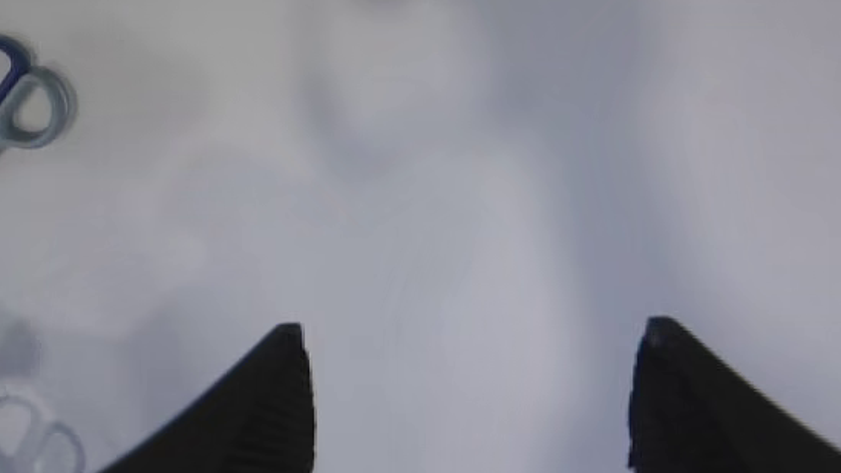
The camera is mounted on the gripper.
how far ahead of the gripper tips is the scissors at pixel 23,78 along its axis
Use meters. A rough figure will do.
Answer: Around 0.21 m
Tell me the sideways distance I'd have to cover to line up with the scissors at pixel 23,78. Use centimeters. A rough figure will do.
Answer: 18 cm to the left
